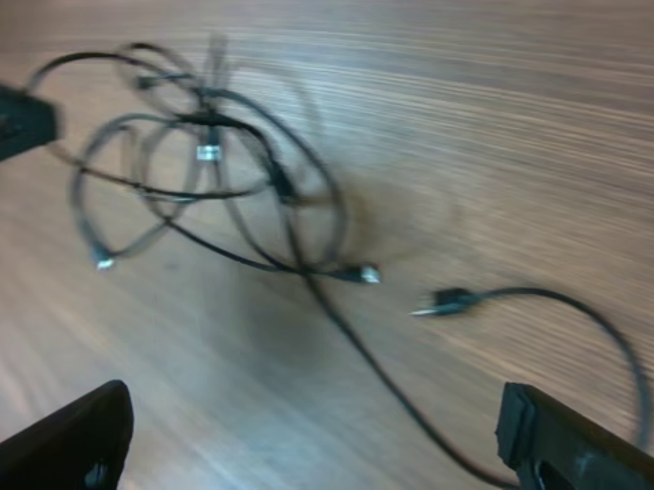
So how far away from us is the spot at x=564, y=102 in this picture? Report lengths in mm. Answer: 236
What is the depth value of the spot at x=503, y=60? Report lengths in mm. Answer: 255
Range to the spot at x=315, y=199? Report lengths in mm. Answer: 310
How far is the spot at x=503, y=60 away from the spot at x=564, y=102? Report lengths in mm. Answer: 44
